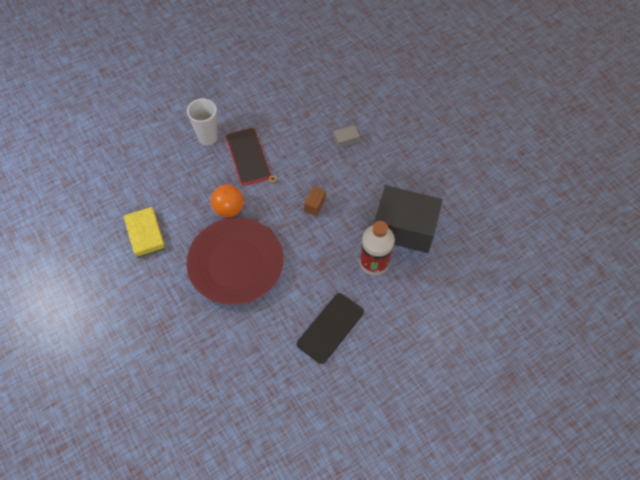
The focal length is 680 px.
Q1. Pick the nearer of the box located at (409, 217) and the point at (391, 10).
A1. The box located at (409, 217) sits closer.

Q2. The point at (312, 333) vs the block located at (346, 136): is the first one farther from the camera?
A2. no

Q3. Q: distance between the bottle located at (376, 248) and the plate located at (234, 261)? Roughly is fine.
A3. Roughly 1 foot.

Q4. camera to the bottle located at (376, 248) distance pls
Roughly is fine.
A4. I'd say 4 feet.

